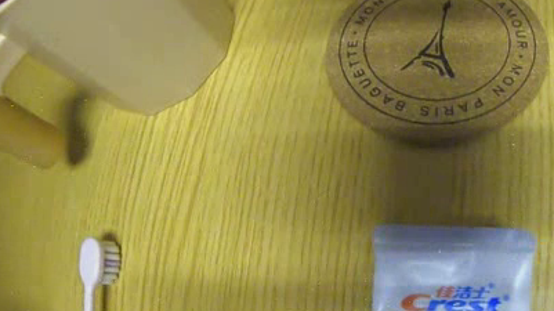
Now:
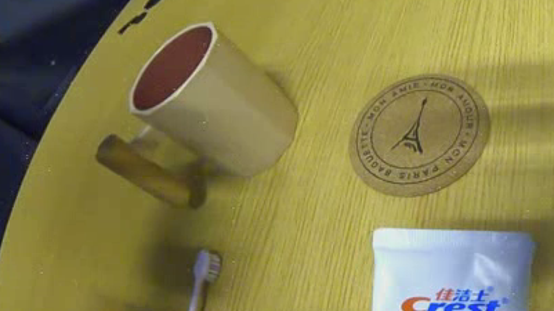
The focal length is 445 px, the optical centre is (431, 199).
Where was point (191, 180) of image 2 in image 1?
[68, 124]
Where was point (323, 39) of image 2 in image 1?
out of view
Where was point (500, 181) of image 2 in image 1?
out of view
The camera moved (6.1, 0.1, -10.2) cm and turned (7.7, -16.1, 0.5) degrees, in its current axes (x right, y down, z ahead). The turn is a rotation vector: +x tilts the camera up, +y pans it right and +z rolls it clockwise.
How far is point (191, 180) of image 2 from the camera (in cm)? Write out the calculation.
Same point in image 1: (68, 124)
Lens distortion: too large to triangulate
Depth ~ 34.0 cm
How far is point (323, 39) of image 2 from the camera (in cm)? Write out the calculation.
Same point in image 1: out of view, so can't triangulate
Depth ~ 35.8 cm
